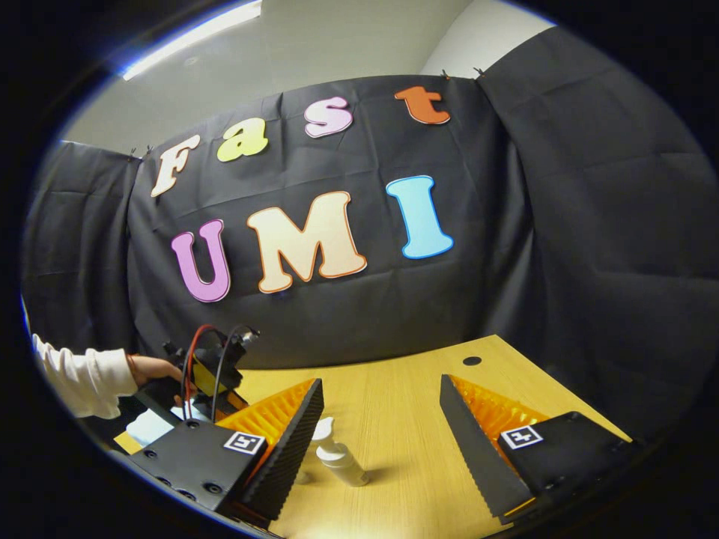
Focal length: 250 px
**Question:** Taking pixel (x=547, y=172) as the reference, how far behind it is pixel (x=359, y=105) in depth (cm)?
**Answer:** 16.2 cm

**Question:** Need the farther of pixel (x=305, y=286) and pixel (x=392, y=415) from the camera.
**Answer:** pixel (x=305, y=286)

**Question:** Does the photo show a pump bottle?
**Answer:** yes

